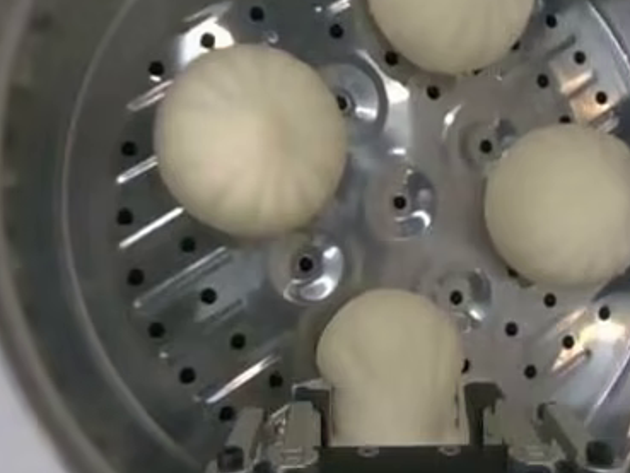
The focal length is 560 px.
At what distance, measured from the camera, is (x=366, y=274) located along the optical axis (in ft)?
0.789

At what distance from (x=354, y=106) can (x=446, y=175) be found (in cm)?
5.0

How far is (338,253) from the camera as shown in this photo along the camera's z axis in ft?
0.788

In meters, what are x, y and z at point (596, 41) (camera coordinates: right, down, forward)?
(0.132, -0.091, 0.255)

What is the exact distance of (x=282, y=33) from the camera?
25.3 centimetres

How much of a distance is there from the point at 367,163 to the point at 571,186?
0.279 ft

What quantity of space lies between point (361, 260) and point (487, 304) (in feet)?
0.226

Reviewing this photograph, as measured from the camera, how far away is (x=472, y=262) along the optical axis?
25.2cm

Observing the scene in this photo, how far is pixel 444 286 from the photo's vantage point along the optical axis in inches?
10.03

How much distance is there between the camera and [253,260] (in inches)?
10.04

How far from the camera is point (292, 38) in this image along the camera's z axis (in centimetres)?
25.5

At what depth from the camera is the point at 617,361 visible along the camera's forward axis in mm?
258

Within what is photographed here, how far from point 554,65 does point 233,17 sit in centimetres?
14.5

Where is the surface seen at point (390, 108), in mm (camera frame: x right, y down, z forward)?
(34, -56, 250)
